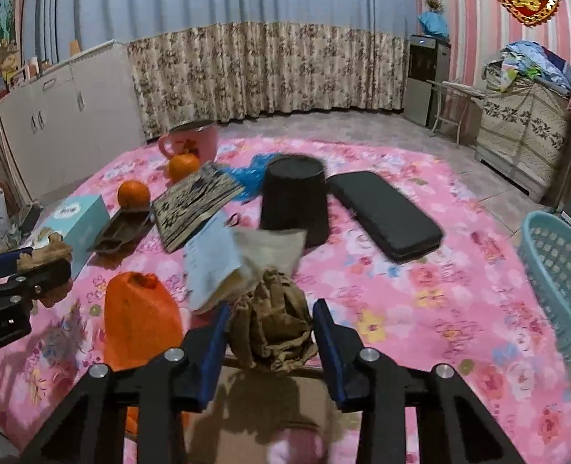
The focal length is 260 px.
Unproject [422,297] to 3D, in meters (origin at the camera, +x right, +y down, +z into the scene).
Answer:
(0.117, 0.055, 0.194)

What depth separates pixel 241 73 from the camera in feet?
6.396

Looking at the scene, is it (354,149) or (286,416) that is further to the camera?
(354,149)

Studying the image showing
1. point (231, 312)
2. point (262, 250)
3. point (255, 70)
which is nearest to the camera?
point (231, 312)

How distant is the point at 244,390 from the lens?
0.142 m

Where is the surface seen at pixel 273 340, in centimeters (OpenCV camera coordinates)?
(-0.5, 4.7, 10.7)

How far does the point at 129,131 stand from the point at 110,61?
0.519m

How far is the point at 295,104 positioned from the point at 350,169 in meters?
2.288

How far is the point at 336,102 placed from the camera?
2473 mm

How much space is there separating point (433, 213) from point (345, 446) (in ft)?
0.910

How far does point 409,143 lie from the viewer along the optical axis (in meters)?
1.885

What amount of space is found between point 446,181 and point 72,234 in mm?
522

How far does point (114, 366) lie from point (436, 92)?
3.013m

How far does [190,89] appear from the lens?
1883 millimetres

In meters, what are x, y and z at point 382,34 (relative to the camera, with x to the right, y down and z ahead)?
(1.056, -2.092, 2.027)

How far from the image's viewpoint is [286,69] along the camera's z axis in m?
2.096

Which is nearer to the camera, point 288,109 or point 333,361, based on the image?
point 333,361

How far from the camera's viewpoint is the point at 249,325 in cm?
10.5

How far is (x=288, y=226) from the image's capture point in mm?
238

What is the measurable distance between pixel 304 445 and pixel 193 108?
2387mm

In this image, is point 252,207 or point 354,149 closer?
point 252,207

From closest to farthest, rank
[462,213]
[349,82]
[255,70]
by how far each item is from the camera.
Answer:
[462,213] → [255,70] → [349,82]

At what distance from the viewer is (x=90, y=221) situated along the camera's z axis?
241mm
